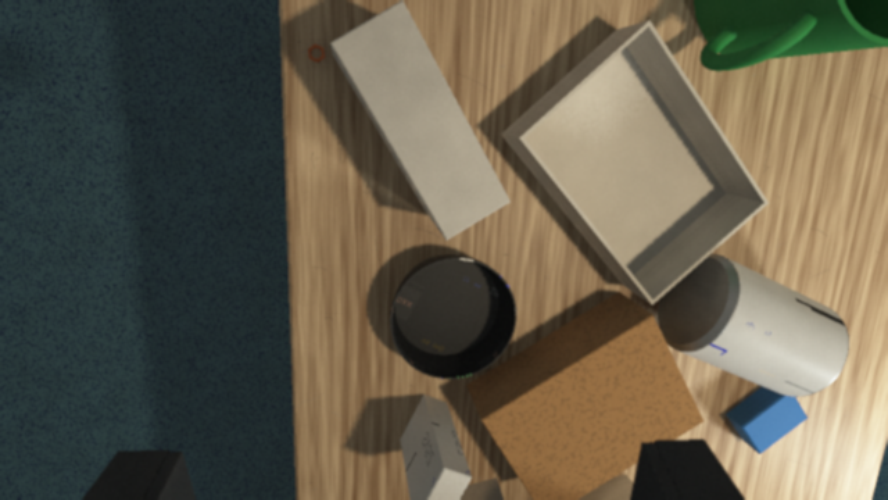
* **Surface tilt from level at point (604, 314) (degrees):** 90°
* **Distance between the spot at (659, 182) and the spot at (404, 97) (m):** 0.214 m
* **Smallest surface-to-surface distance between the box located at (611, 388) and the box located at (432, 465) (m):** 0.020 m
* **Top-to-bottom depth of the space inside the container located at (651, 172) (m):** 0.040 m
